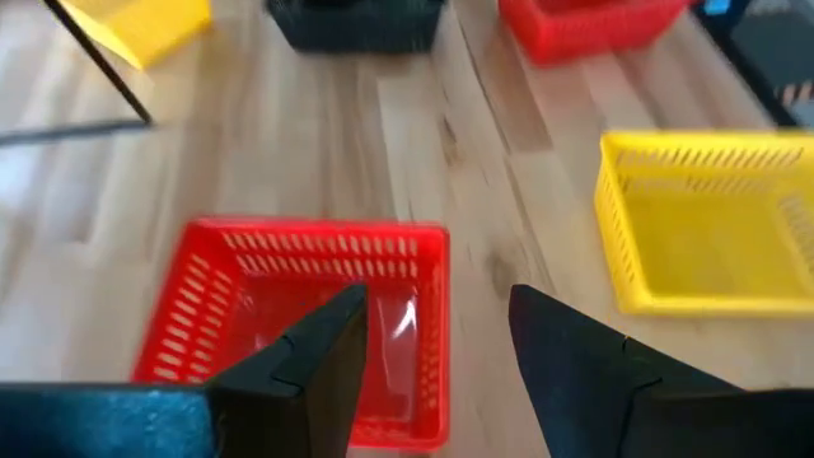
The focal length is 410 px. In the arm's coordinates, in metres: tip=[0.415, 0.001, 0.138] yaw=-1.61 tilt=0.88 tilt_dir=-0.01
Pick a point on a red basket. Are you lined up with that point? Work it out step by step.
Red basket: pixel (229, 305)
Where the gripper would land if lowered straight down: (439, 396)
Gap right in the picture ≈ -0.133 m
Gap up in the picture ≈ 0.055 m
Picture right, in the arm's axes = (cos(yaw), sin(yaw)) = (cos(-1.61), sin(-1.61)) = (-0.039, -0.999)
Picture up, in the arm's axes = (-sin(yaw), cos(yaw)) = (0.999, -0.039)
Move = gap right × picture right + gap up × picture up = -0.133 × (-0.039, -0.999) + 0.055 × (0.999, -0.039) = (0.060, 0.131) m
New position = tip + move = (0.415, 0.001) + (0.060, 0.131) = (0.475, 0.132) m
Length of the move = √(0.060² + 0.131²) = 0.144 m
Lined up (within 0.02 m)? 0.144 ≥ 0.02, so no
